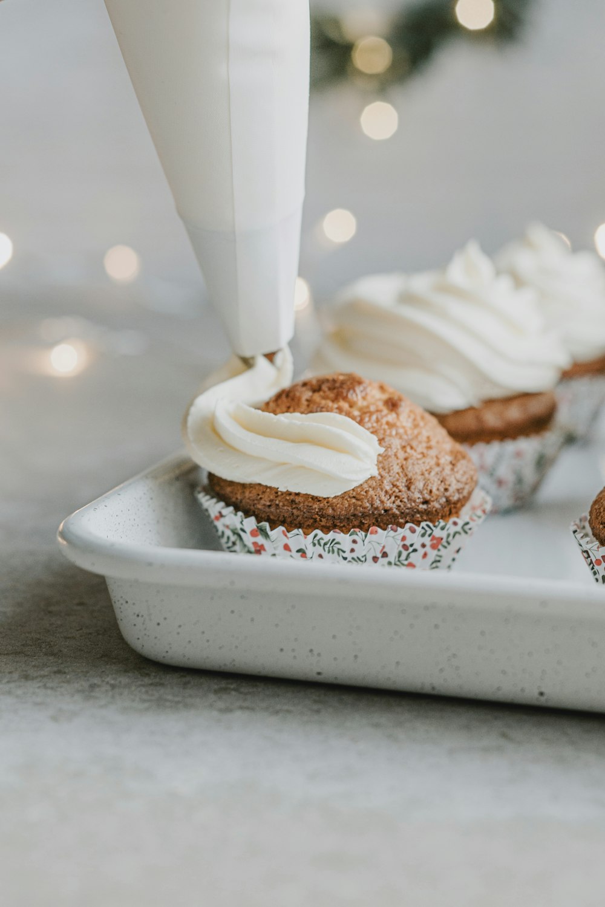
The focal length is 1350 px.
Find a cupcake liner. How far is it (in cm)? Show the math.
Position in the image: (354, 542)
Edges: (218, 531), (465, 540)
Apparent size = √((465 − 218)² + (540 − 531)²) = 247 px
Real size ≈ 5.9 cm
Distance = focal length × real size ÷ apparent size = 1350 × 5.9 ÷ 247 = 32.2 cm
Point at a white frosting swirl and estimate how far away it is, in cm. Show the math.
Position in the image: (443, 335)
Edges: (334, 326), (561, 346)
Apparent size = √((561 − 334)² + (346 − 326)²) = 228 px
Real size ≈ 7.0 cm
Distance = focal length × real size ÷ apparent size = 1350 × 7.0 ÷ 228 = 41.4 cm
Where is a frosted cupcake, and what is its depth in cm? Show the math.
Position in the image: (331, 473)
Edges: (184, 429), (483, 513)
Apparent size = √((483 − 184)² + (513 − 429)²) = 311 px
Real size ≈ 7.4 cm
Distance = focal length × real size ÷ apparent size = 1350 × 7.4 ÷ 311 = 32.1 cm
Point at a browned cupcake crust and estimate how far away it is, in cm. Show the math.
Position in the image: (401, 464)
Edges: (209, 475), (468, 457)
Apparent size = √((468 − 209)² + (475 − 457)²) = 260 px
Real size ≈ 6.2 cm
Distance = focal length × real size ÷ apparent size = 1350 × 6.2 ÷ 260 = 32.2 cm
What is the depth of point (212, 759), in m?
0.255
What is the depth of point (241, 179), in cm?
30.7
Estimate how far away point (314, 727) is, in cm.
26.6
